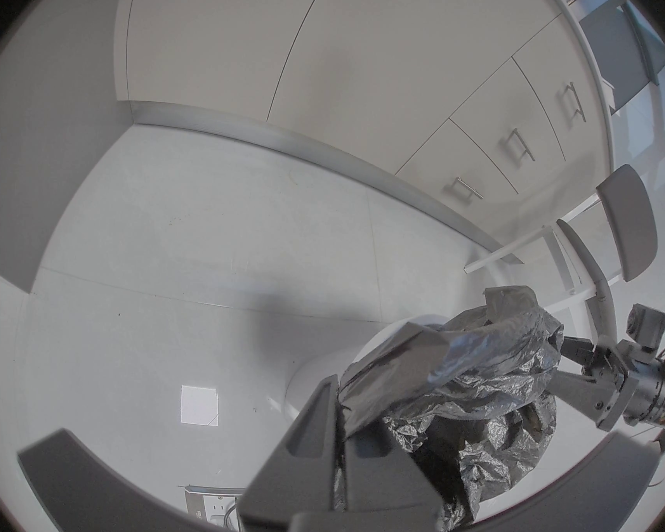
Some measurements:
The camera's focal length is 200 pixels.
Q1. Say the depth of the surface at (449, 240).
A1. Around 31.4 in.

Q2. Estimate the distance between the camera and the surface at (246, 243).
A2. Around 15.4 in.

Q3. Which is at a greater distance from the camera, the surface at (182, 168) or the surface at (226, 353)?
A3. The surface at (182, 168).

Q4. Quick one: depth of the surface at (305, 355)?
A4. Around 13.8 in.

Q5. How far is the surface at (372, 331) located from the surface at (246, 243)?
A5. Around 13.1 in.

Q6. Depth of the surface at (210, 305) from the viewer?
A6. Around 12.3 in.

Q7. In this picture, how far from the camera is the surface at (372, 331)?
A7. Around 17.1 in.

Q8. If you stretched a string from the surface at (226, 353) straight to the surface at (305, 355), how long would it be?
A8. Around 5.6 in.

